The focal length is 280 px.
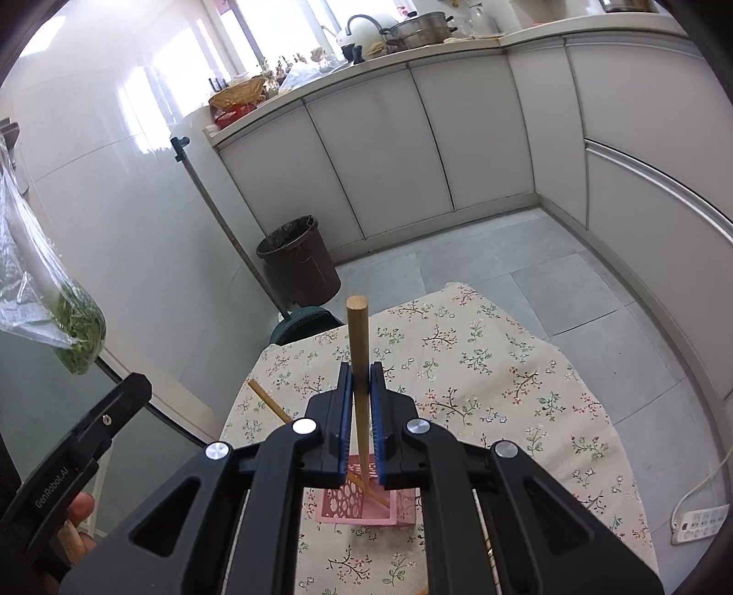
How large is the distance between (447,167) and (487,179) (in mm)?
187

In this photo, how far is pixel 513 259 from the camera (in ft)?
2.94

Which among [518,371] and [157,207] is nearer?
[518,371]

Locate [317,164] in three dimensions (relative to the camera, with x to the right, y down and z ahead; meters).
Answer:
(-0.168, -0.532, 0.983)

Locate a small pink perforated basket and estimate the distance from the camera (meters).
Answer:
(341, 504), 0.238 meters

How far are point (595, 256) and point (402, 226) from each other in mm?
799

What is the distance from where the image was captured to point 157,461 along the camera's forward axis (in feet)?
1.12

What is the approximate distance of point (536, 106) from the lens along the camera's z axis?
2.241ft

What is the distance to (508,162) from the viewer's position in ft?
3.11

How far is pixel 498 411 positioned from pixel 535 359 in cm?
9.6

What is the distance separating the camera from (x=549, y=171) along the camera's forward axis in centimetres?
82.1

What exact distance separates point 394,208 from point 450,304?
74.8cm

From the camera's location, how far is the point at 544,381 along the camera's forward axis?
1.019ft

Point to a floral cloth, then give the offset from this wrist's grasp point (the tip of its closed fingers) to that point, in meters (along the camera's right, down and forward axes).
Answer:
(481,366), offset (0.165, 0.052, 0.229)

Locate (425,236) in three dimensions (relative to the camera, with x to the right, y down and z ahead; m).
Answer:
(0.281, -0.293, 1.203)

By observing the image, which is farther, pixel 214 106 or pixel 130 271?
pixel 214 106

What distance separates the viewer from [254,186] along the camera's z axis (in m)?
1.03

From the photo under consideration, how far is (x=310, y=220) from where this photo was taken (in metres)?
1.03

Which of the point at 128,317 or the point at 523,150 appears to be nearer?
the point at 128,317
